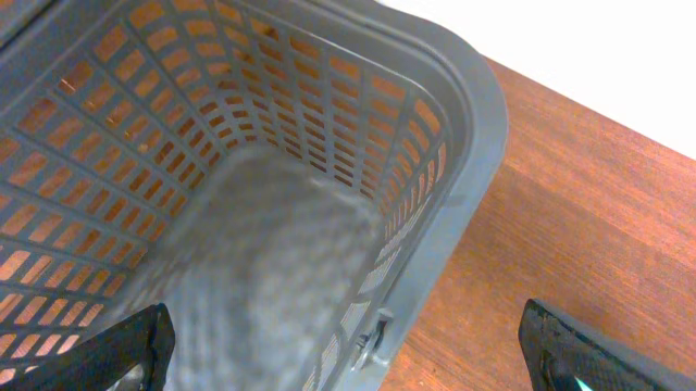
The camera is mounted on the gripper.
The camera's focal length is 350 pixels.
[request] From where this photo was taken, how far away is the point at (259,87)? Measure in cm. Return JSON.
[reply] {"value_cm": 35.7}
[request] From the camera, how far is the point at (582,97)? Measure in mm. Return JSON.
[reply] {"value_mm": 507}
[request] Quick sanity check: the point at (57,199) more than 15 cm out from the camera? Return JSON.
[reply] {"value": true}
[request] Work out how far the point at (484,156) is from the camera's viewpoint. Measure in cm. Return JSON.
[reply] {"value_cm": 17.7}
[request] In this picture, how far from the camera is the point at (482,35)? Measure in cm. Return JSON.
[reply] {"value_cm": 53.0}
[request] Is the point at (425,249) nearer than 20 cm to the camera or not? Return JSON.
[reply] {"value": true}
